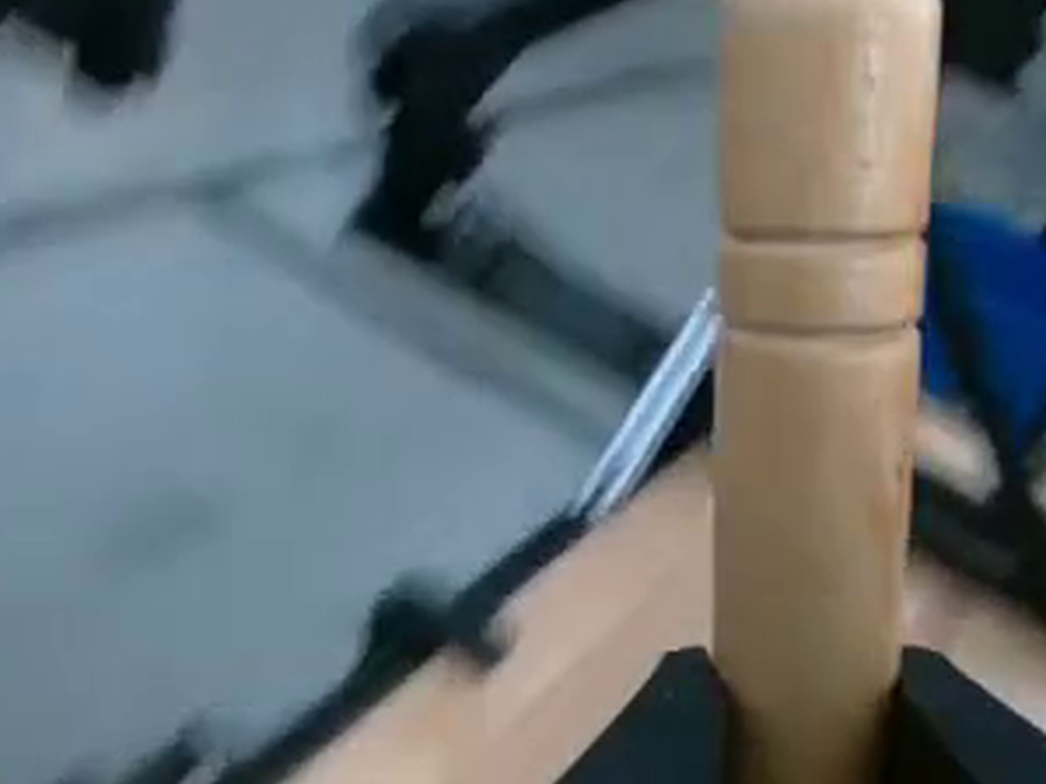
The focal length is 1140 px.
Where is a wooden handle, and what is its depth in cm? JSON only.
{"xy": [830, 8], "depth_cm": 8.0}
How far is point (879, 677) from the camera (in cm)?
9.6
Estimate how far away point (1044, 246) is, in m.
2.359
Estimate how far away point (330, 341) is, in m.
2.203
